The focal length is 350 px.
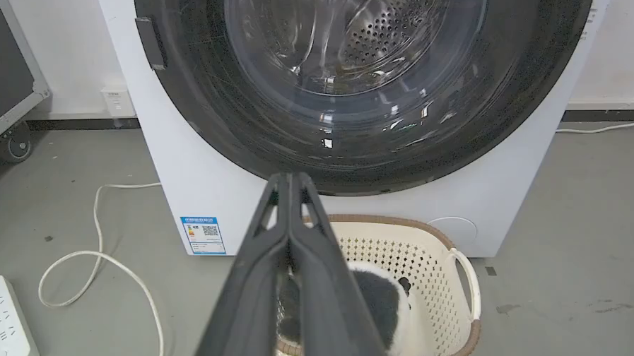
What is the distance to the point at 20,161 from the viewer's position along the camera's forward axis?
3.311 feet

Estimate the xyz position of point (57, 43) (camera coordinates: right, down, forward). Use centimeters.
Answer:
(-76.4, -39.6, 94.6)

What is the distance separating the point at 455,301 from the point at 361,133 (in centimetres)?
27.6

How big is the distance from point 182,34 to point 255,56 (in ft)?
0.321

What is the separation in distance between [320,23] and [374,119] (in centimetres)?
15.0

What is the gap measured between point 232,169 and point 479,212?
41.8cm

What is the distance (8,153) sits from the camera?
0.971 metres

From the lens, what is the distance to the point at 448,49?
44.5 centimetres

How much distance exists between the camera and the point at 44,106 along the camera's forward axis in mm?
1075

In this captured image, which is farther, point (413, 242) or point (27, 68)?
point (27, 68)

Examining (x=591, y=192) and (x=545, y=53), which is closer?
(x=545, y=53)

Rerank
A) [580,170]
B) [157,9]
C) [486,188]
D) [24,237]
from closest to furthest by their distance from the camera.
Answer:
[157,9] < [486,188] < [24,237] < [580,170]

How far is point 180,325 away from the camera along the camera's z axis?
0.604 meters

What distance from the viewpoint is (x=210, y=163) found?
536 mm

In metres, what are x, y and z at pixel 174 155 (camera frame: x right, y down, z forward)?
(-0.221, -0.035, 0.526)

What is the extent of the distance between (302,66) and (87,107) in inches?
37.63

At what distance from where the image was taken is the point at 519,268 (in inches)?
27.45

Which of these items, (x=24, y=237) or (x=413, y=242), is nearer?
(x=413, y=242)

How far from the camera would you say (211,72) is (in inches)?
16.70

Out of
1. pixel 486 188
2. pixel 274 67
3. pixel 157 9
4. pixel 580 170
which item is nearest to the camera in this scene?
pixel 157 9

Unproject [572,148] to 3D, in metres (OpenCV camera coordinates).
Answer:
(0.717, -0.083, 0.991)

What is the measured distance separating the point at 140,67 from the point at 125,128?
0.816 meters

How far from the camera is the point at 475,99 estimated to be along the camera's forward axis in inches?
16.74
